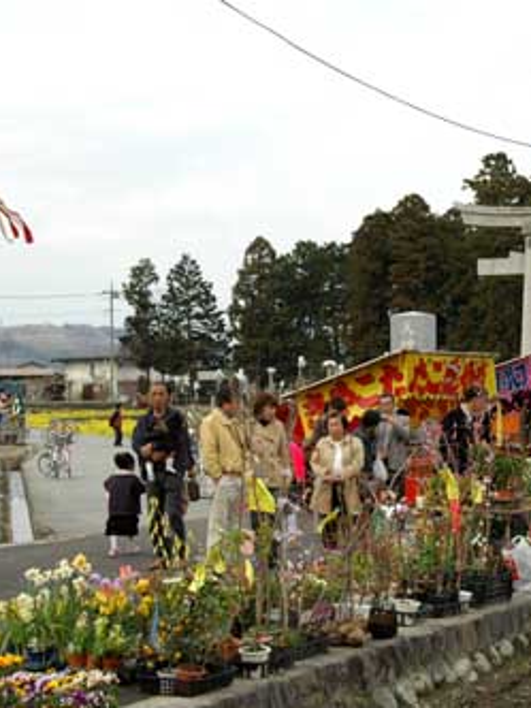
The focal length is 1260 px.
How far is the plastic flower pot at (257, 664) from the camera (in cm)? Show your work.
Edge pixels: (239, 661), (270, 661)
Actual size ≈ 16.3 cm
Size in the image = 270 - 239 = 31 px
Distance = focal length * actual size / size in the image = 1260 * 16.3 / 31 = 662.5 cm
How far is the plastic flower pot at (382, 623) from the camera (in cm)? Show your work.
Edge pixels: (382, 607), (382, 640)
Actual size ≈ 20.4 cm
Size in the image = 640 - 607 = 33 px
Distance = focal length * actual size / size in the image = 1260 * 20.4 / 33 = 778.9 cm
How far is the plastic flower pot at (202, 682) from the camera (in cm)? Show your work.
Edge pixels: (175, 690), (236, 673)
Actual size ≈ 31.0 cm
Size in the image = sqrt((236 - 175)^2 + (690 - 673)^2) = 63 px
Distance = focal length * actual size / size in the image = 1260 * 31.0 / 63 = 620.0 cm
